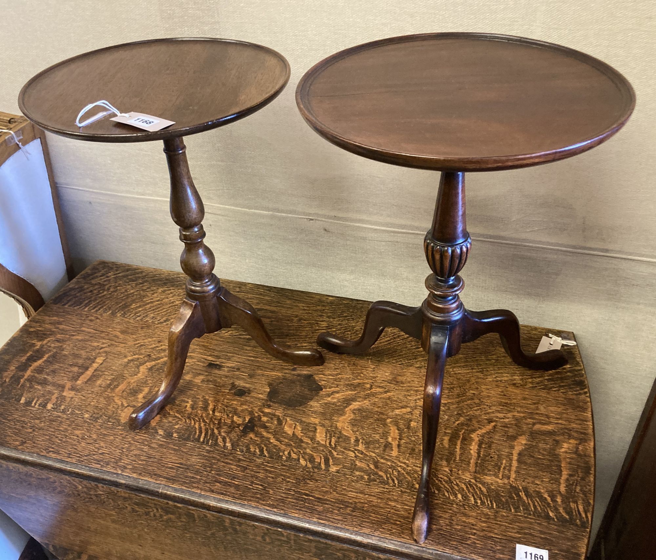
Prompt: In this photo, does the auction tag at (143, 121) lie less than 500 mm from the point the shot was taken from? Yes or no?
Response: no

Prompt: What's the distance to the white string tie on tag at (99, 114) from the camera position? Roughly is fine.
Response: 837 mm

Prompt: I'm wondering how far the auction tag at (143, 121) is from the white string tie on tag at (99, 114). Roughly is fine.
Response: 52 mm

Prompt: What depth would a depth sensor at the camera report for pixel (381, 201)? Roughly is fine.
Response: 1108 mm

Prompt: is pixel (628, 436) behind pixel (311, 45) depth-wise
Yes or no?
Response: yes

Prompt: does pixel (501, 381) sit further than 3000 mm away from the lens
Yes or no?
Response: no

